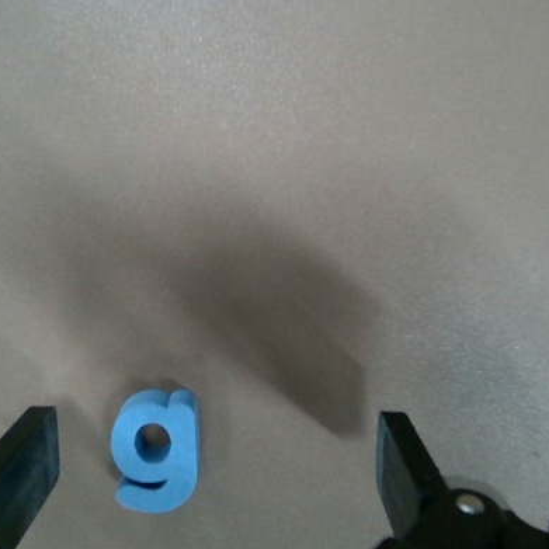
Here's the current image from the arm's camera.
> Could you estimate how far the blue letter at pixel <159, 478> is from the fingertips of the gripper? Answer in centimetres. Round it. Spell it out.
two centimetres
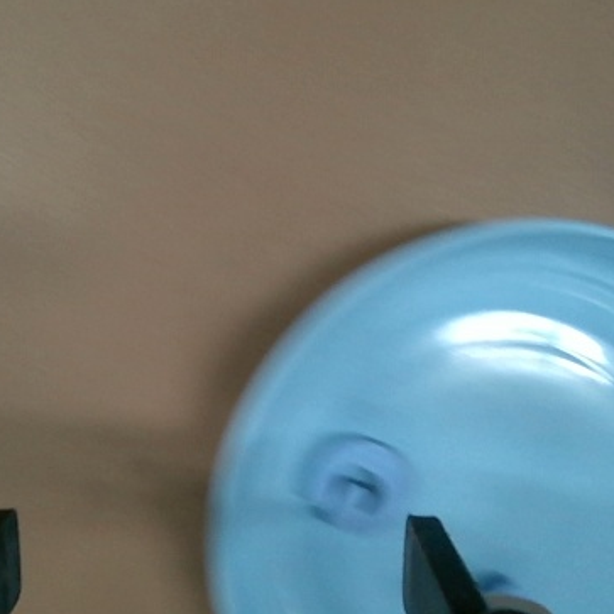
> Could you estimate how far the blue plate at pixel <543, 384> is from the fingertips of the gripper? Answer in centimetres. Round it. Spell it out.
thirteen centimetres
